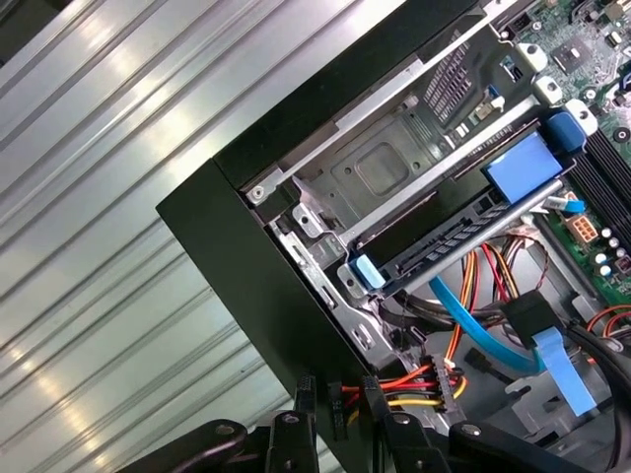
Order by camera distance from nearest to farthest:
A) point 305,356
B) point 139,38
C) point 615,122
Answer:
point 305,356, point 615,122, point 139,38

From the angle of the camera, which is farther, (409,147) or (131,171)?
(131,171)

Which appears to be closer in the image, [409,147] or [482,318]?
[482,318]

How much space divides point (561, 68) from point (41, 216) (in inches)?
18.70

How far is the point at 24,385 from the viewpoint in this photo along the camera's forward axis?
15.23 inches

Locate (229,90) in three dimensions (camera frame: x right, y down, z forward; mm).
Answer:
(-77, -136, 349)

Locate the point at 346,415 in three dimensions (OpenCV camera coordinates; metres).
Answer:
(0.013, 0.072, 0.161)

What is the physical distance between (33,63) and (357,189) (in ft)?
1.08

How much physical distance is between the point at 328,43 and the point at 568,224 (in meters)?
0.24

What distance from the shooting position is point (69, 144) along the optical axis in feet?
1.21

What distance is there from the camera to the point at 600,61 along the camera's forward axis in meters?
0.29

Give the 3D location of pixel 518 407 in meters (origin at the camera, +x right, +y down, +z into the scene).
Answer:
(0.142, 0.116, 0.270)

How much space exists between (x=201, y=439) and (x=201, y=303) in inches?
11.01

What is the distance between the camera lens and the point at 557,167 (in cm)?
17.0

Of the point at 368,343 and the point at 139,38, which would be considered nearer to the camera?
the point at 368,343

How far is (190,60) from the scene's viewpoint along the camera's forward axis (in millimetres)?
351

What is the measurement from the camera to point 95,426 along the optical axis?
38.0cm

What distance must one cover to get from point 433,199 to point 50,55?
388 millimetres

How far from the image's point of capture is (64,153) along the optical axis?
37.0 cm

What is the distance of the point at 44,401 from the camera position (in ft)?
1.26

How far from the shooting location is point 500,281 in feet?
0.88

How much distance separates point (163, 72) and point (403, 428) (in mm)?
363

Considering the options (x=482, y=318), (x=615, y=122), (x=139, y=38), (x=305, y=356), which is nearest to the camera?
(x=305, y=356)
